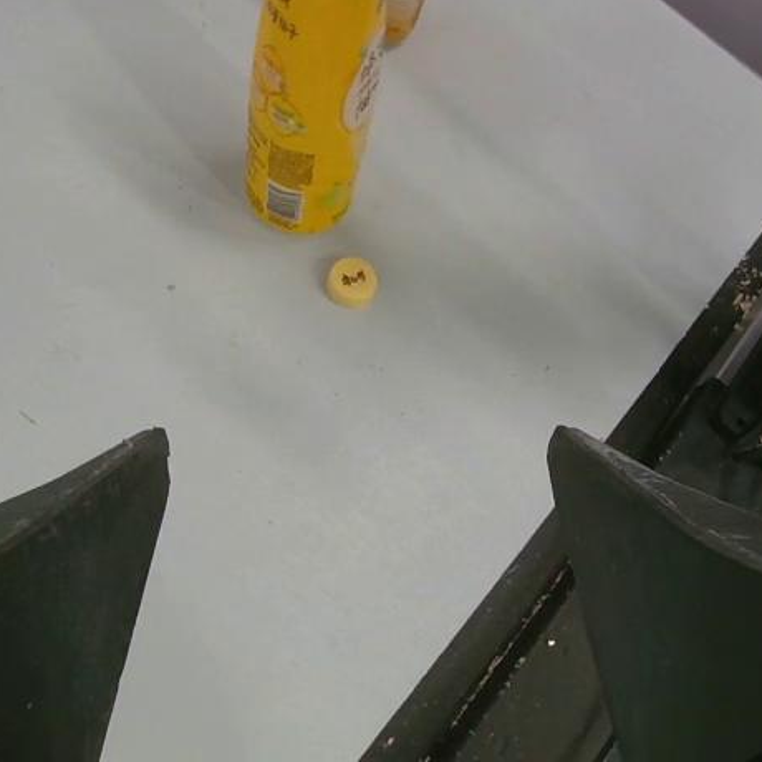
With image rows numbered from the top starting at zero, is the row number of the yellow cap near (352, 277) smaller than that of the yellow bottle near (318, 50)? no
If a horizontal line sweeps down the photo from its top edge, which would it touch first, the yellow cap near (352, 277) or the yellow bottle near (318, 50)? the yellow bottle
